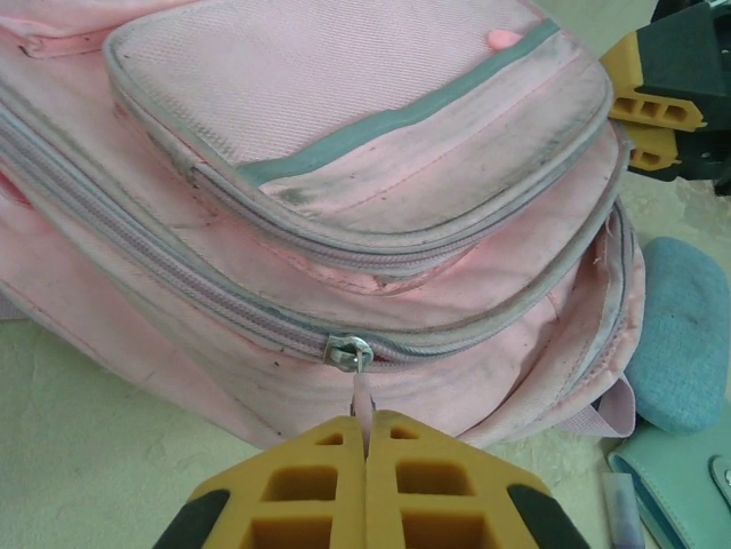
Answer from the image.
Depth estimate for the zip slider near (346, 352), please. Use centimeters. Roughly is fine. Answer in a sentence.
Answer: In camera coordinates, the zip slider near (346, 352) has a depth of 12 cm.
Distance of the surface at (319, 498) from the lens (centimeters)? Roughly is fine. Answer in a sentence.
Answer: In this image, the depth of the surface at (319, 498) is roughly 7 cm.
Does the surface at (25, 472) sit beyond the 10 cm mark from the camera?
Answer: yes
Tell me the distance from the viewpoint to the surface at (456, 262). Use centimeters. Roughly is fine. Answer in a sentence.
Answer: The depth of the surface at (456, 262) is 16 cm.
